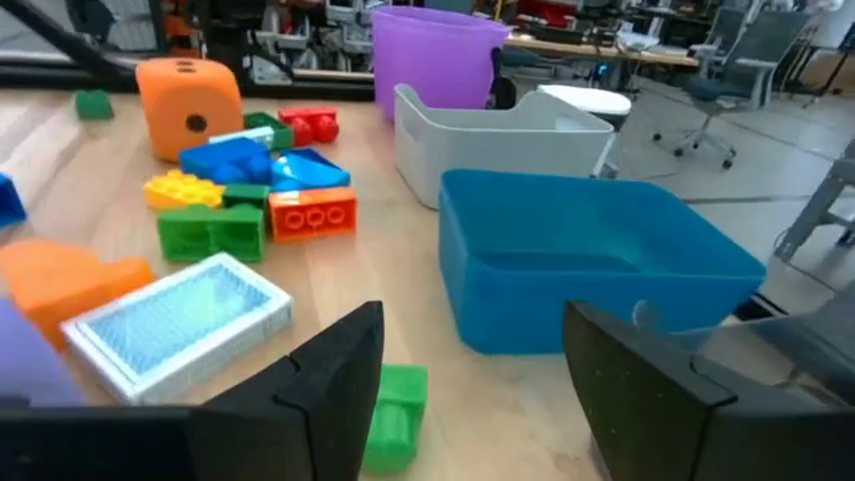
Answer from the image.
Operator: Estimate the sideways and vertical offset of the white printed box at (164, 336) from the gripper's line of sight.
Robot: About 0.144 m to the left and 0.064 m down.
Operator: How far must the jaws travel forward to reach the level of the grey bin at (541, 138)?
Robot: The grey bin at (541, 138): 0.288 m.
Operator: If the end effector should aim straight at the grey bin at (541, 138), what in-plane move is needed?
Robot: 0.086 m to the right and 0.009 m up, roughly.
